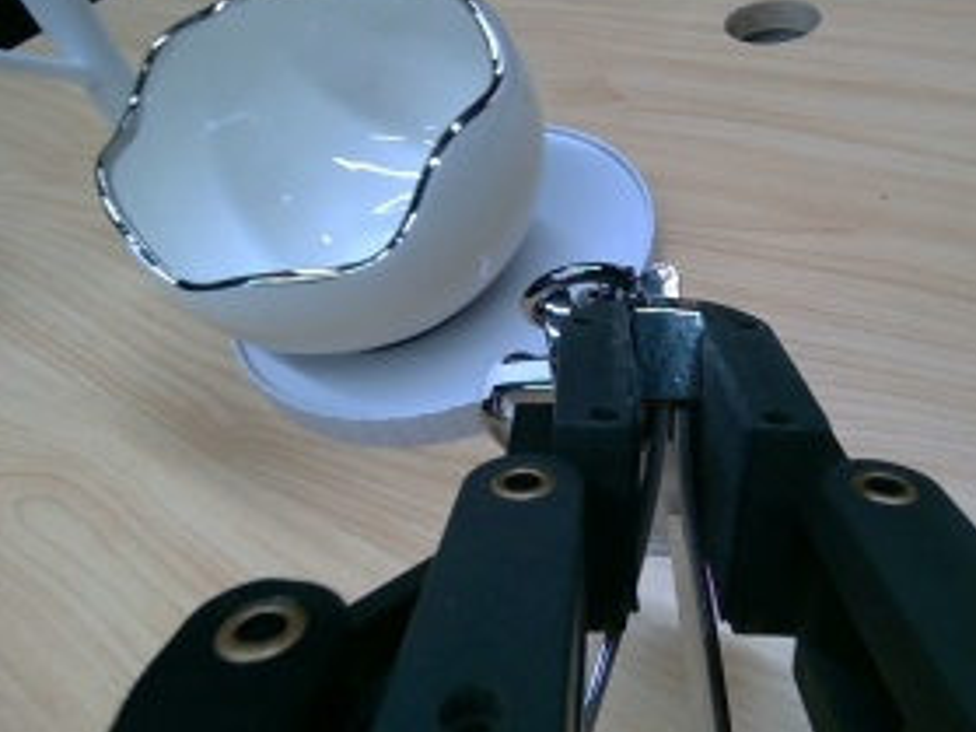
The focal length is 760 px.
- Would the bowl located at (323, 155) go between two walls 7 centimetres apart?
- no
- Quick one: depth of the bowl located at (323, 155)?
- 296 millimetres
